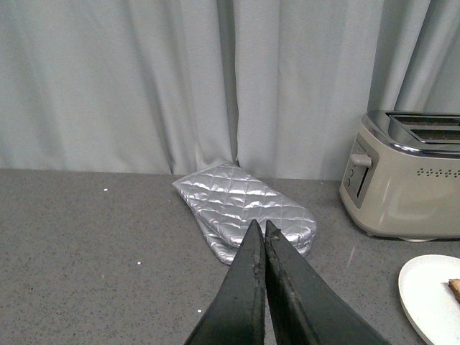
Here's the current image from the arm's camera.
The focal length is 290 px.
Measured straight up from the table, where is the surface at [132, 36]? Approx. 0.30m.
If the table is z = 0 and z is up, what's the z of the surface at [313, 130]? Approx. 0.13m.
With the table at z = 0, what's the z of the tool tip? Approx. 0.29m.
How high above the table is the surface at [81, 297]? Approx. 0.00m.
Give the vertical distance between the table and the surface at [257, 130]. Approx. 0.13m.
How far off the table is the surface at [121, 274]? Approx. 0.00m.
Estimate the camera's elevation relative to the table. Approx. 0.36m.
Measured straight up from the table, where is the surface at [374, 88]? Approx. 0.22m.
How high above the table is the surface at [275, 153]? Approx. 0.06m.
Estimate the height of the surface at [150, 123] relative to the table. Approx. 0.13m.
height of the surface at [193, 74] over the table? Approx. 0.24m.
